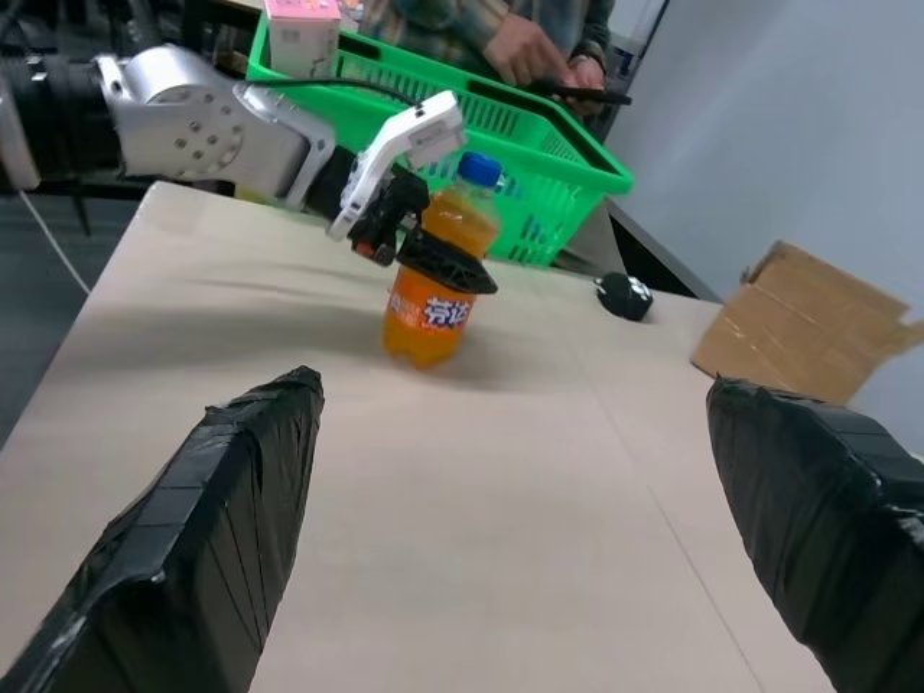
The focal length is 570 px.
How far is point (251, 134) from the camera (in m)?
0.34
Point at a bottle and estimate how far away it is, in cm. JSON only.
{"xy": [432, 296], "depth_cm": 40.6}
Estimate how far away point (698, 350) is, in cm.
58.4
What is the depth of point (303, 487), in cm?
9.5
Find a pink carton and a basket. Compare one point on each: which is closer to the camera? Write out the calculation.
Pink carton: at (302, 25), depth ≈ 48.9 cm
Basket: at (579, 146), depth ≈ 68.8 cm
Compare the depths: 48.9 < 68.8
Closer: pink carton
